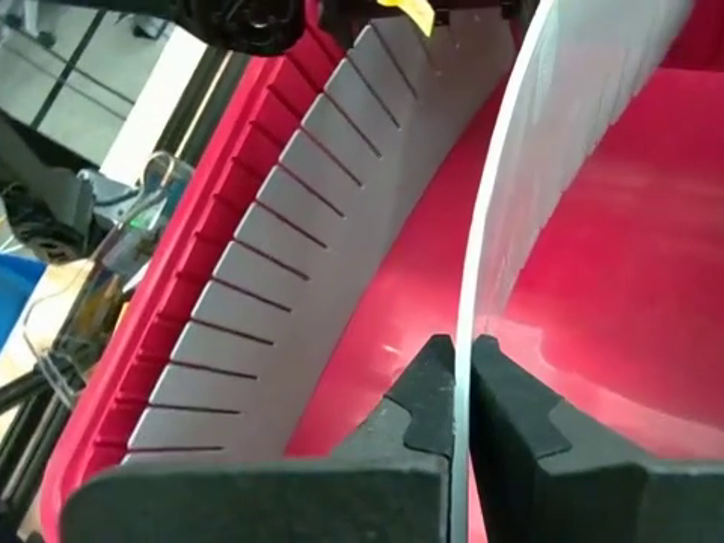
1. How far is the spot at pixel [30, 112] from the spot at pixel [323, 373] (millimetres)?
2564 millimetres.
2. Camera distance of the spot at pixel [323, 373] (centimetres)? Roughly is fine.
47 centimetres.
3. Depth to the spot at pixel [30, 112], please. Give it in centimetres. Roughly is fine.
241 centimetres.
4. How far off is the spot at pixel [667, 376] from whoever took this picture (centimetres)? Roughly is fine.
35 centimetres.
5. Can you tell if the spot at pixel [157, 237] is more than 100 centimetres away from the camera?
No.
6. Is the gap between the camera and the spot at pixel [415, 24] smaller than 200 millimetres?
No.
